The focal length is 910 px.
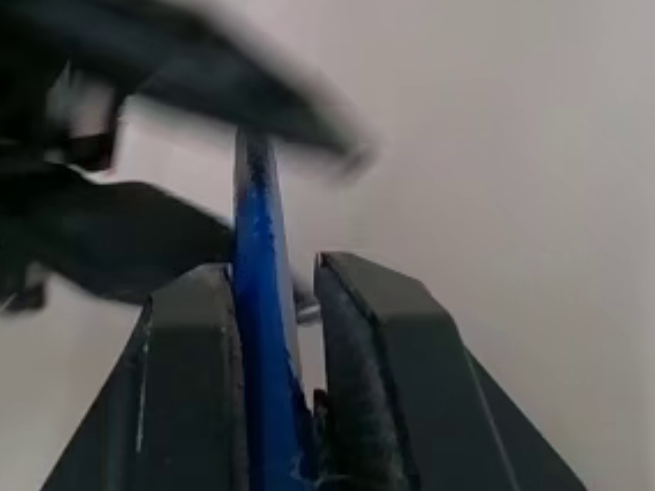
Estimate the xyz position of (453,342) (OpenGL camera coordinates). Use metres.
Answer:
(0.010, -0.008, -0.076)

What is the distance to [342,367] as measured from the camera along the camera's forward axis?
80 mm

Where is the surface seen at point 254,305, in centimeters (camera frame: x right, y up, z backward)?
(-0.7, -0.6, -9.2)

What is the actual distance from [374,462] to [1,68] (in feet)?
0.373

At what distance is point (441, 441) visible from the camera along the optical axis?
67mm

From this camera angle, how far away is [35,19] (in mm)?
147

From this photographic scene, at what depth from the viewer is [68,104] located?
0.162 meters

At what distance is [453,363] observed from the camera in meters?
0.074

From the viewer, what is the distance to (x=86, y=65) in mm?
148

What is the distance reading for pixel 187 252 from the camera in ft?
0.470

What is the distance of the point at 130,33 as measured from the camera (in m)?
0.145

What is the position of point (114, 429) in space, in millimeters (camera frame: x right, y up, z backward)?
(-16, -14, -68)

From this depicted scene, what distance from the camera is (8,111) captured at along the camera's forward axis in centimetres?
15.7
